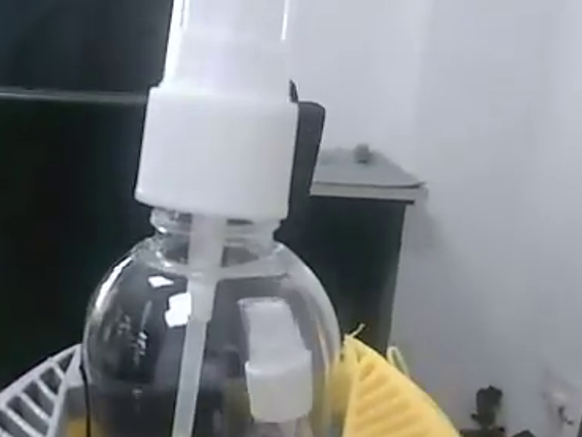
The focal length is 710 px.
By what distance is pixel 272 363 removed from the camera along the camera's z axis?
109 mm

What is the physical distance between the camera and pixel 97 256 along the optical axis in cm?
60.9

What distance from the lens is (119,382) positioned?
108mm

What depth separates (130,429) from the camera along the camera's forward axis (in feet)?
0.355

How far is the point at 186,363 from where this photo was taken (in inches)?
4.20

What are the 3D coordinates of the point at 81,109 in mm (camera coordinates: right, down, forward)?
(-168, -87, 559)

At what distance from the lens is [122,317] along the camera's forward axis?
0.110m

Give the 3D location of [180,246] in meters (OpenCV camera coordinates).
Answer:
(-0.017, 0.004, 0.109)

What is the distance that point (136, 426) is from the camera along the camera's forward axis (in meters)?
0.108

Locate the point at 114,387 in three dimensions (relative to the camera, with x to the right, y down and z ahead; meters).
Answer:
(-0.027, 0.026, 0.108)

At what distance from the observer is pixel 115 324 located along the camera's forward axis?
0.110 meters

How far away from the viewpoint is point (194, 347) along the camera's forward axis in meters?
0.107
